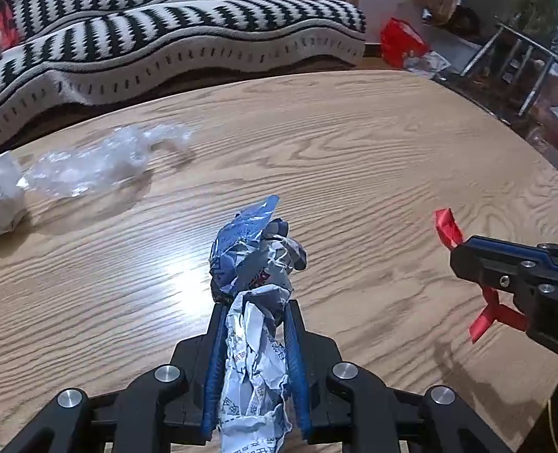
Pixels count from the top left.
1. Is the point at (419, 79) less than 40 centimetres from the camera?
No
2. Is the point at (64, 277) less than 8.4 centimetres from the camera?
No
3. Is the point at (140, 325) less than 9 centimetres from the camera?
No
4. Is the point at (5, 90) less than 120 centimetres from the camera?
Yes
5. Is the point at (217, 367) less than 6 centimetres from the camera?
No
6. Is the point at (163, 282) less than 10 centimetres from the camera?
No
